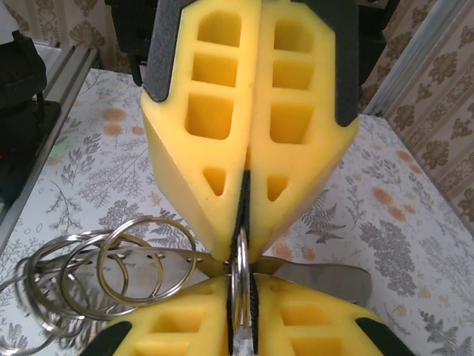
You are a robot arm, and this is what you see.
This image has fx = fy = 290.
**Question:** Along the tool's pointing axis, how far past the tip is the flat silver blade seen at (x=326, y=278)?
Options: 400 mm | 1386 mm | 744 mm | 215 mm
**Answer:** 215 mm

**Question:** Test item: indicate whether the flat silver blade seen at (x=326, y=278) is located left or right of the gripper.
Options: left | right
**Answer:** right

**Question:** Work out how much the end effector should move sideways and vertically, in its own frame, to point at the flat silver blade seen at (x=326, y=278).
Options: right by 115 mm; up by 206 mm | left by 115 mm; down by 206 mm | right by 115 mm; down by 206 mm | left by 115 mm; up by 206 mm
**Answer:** right by 115 mm; down by 206 mm

